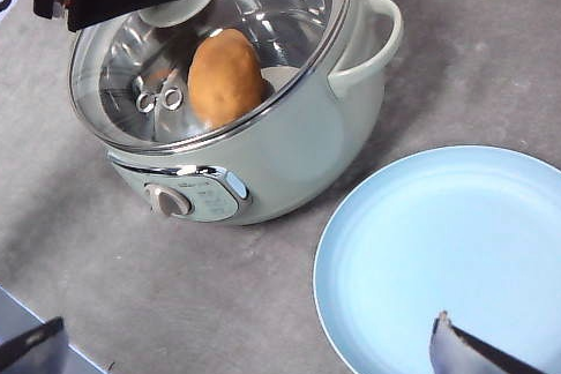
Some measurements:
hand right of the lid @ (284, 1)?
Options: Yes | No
No

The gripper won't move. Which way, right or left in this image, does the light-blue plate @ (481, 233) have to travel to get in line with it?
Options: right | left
left

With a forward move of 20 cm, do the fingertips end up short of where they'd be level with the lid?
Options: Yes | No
Yes

